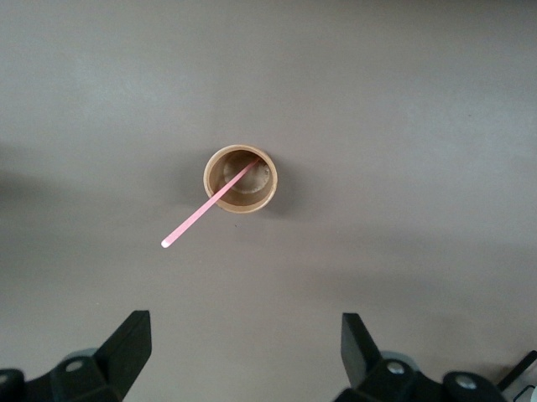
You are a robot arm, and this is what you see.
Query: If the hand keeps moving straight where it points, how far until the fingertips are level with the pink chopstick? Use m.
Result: 0.181
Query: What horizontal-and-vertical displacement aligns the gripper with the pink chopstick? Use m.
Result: 0.057 to the left, 0.032 up
